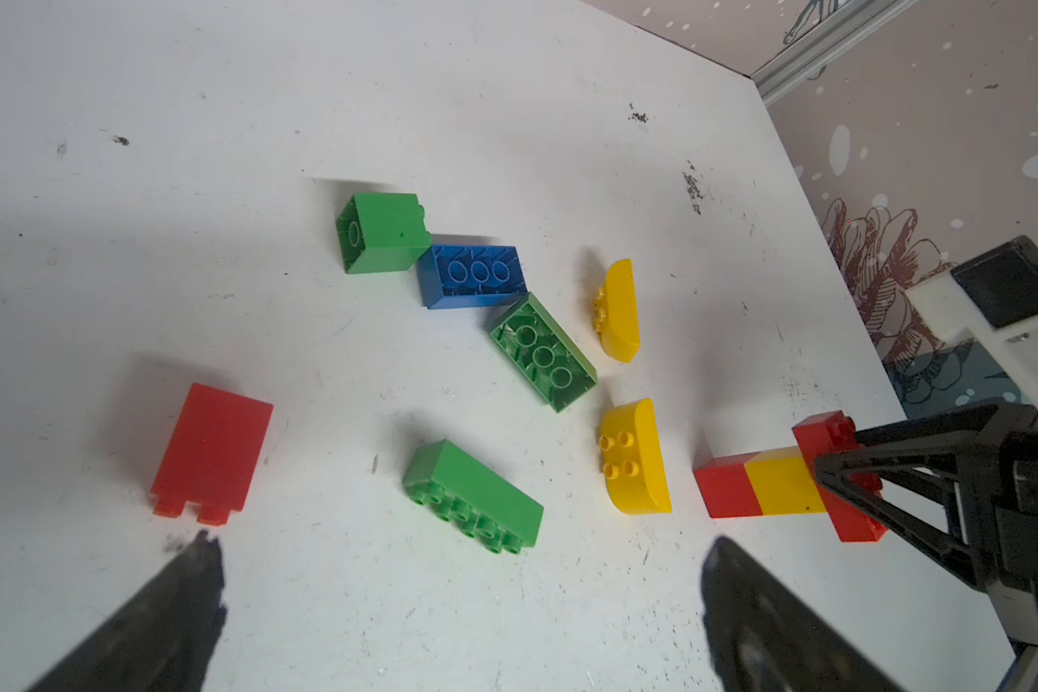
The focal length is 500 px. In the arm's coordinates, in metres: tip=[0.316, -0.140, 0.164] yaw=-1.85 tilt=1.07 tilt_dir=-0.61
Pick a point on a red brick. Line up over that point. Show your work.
Red brick: at (213, 452)
Where the gripper would land: (274, 569)
Gap right in the picture ≈ -0.036 m
Gap up in the picture ≈ 0.035 m
Picture right, in the arm's axes = (cos(yaw), sin(yaw)) = (cos(-1.85), sin(-1.85)) = (-0.276, -0.961)
Picture up, in the arm's axes = (-sin(yaw), cos(yaw)) = (0.961, -0.276)
Move = gap right * picture right + gap up * picture up = -0.036 * (-0.276, -0.961) + 0.035 * (0.961, -0.276) = (0.044, 0.025) m
Target = tip + move = (0.316, -0.140) + (0.044, 0.025) = (0.360, -0.115) m
Length of the move = sqrt(0.044^2 + 0.025^2) = 0.051 m
Lined up already (within 0.02 m)? 0.051 >= 0.02, so no
